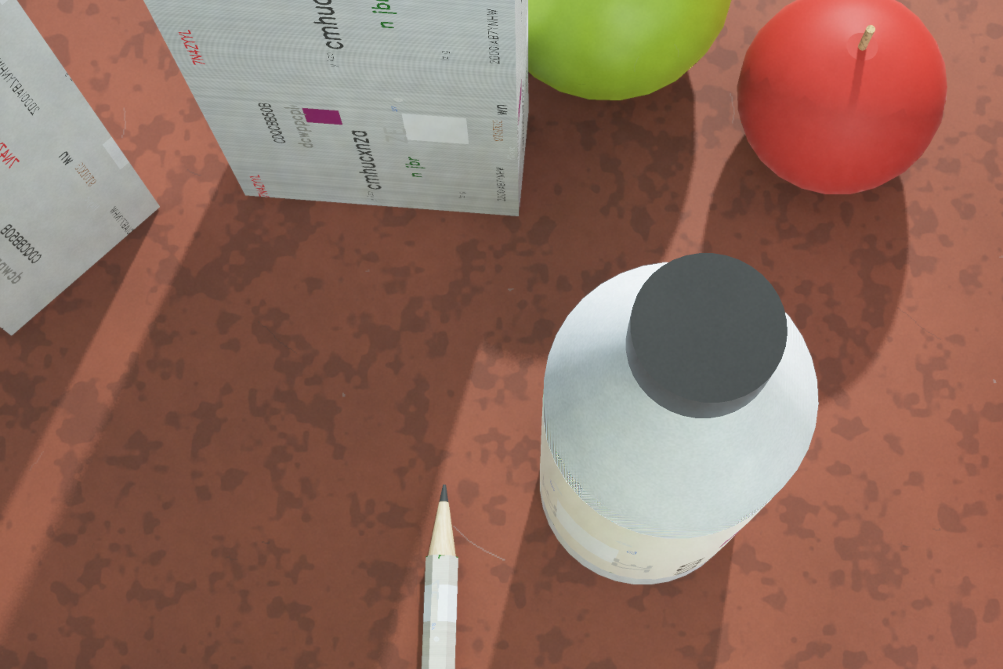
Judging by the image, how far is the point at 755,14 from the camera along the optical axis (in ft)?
1.51

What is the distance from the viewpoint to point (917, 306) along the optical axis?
0.43 metres

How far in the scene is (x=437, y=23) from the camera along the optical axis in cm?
32.5

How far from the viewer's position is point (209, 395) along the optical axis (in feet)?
1.40

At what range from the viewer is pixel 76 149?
38.4 centimetres

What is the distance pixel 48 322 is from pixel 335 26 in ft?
0.54

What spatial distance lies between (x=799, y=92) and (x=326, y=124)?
138 mm

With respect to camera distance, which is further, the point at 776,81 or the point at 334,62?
the point at 776,81

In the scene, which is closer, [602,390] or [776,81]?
[602,390]

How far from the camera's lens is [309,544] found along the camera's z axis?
1.355 ft

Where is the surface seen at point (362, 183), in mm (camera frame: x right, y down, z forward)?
(-44, -48, 427)

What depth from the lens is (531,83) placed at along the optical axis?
45.6cm

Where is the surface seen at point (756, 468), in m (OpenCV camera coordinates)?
(0.055, 0.029, 0.289)

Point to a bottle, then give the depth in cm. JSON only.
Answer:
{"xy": [671, 416], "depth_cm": 27.3}

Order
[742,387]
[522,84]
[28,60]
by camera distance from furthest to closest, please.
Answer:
[522,84], [28,60], [742,387]

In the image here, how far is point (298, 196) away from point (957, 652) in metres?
0.25

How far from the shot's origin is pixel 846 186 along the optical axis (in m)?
0.41

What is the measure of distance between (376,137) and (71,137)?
8.5 cm
